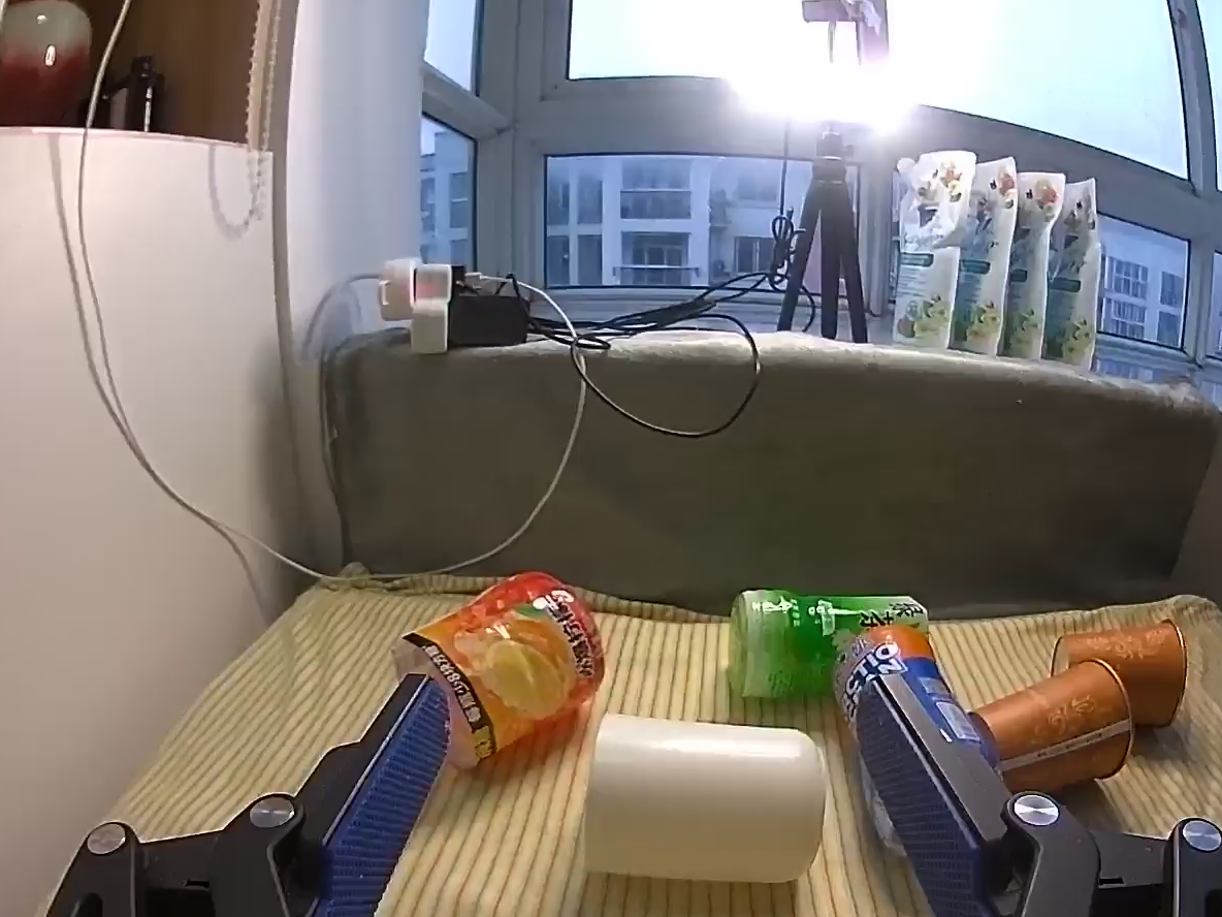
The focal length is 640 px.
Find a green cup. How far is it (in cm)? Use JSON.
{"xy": [806, 636], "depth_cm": 35.6}
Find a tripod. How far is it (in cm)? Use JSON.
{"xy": [830, 218], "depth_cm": 52.9}
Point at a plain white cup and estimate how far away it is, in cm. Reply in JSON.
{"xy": [706, 802], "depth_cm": 23.2}
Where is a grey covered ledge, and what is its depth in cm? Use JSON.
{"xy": [770, 467], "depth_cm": 48.7}
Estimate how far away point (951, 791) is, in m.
0.075
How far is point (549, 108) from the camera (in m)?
1.059
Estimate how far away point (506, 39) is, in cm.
97.4
